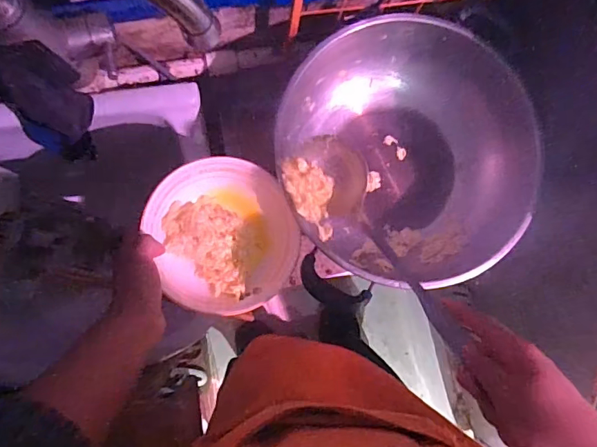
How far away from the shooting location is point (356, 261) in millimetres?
630

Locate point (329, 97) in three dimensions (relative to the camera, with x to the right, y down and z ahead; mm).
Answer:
(45, -176, 656)

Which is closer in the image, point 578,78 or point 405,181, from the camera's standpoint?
point 578,78

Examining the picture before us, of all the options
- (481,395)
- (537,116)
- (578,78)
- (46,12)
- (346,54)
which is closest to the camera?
(481,395)

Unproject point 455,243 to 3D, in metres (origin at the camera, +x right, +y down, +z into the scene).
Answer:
(0.213, 0.027, 0.623)

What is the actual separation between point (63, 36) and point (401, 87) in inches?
16.54

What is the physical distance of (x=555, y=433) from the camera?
31.6 cm

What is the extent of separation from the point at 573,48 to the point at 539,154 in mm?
126

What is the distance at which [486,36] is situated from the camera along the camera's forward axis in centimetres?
57.1

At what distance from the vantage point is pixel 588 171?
51.1 cm

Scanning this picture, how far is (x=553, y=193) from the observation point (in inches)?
22.02

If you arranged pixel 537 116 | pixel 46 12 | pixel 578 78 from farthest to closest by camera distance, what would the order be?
pixel 537 116 > pixel 578 78 > pixel 46 12

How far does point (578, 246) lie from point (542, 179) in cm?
9.3

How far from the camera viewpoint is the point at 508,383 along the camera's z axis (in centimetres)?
34.6

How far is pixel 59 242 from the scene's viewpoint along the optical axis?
0.720 meters

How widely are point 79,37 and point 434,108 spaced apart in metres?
0.449

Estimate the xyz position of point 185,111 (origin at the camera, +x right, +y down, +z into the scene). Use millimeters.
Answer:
(-153, -153, 653)

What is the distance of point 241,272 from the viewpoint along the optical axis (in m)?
0.561

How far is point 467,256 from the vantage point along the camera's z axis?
23.69 inches

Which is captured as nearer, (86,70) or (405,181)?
(86,70)

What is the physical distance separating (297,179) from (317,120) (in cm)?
17.3

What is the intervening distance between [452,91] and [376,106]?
10.8 cm

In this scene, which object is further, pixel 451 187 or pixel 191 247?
pixel 451 187
